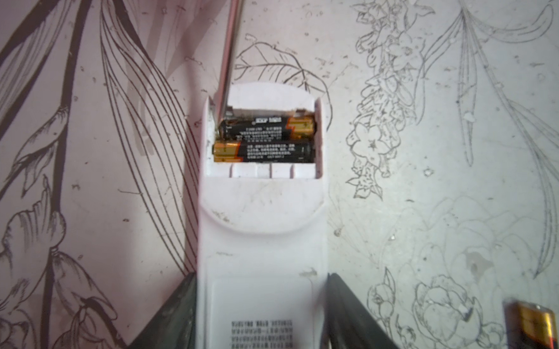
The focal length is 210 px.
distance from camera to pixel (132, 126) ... 10 centimeters
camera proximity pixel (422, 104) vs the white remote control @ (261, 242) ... the white remote control @ (261, 242)
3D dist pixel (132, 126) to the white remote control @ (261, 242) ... 9 centimeters
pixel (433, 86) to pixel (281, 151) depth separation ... 3 centimeters
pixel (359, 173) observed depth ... 11 centimeters
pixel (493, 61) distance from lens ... 13 centimeters
